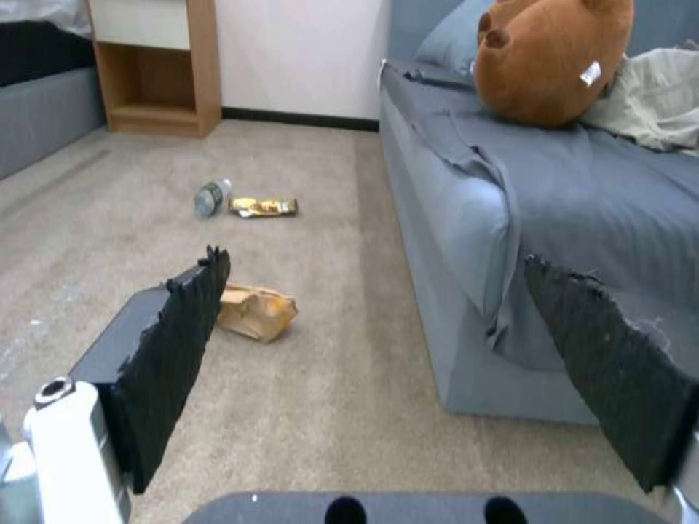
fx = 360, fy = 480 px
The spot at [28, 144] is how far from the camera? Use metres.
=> 1.186 metres
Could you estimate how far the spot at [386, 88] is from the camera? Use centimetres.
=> 129.7 centimetres
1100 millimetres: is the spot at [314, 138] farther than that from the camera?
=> Yes
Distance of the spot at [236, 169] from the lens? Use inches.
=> 53.1 inches
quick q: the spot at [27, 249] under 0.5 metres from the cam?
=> No
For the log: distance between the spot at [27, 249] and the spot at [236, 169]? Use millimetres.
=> 656 millimetres
